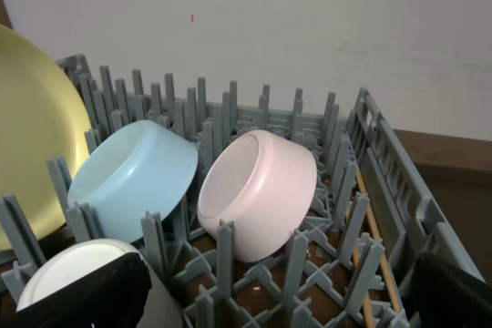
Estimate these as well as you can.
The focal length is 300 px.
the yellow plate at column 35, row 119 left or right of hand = left
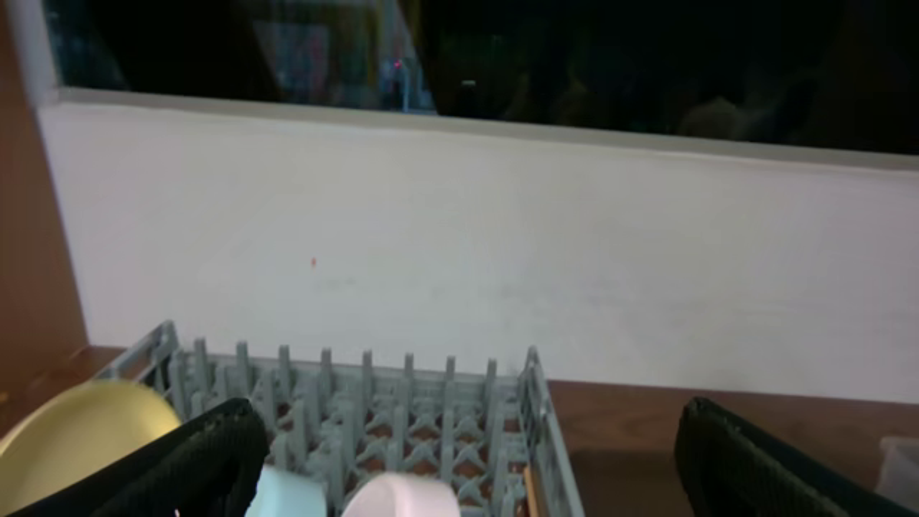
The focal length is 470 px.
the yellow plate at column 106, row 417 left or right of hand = left
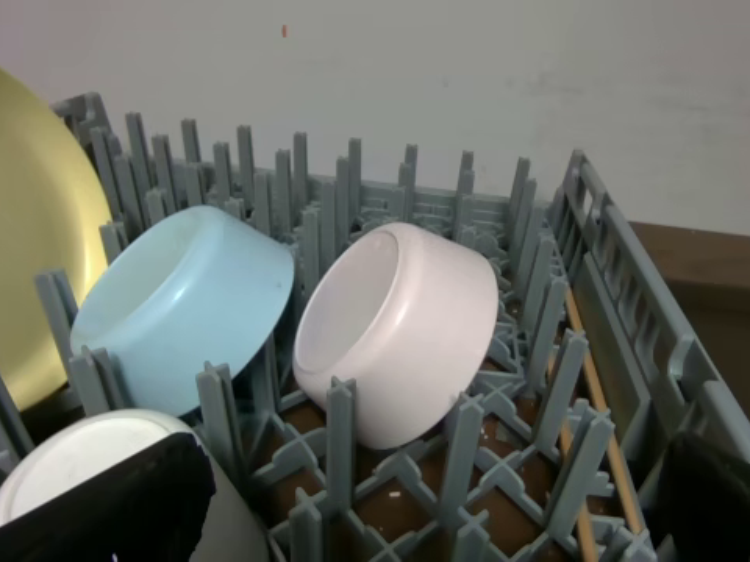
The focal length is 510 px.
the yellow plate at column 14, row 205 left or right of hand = left
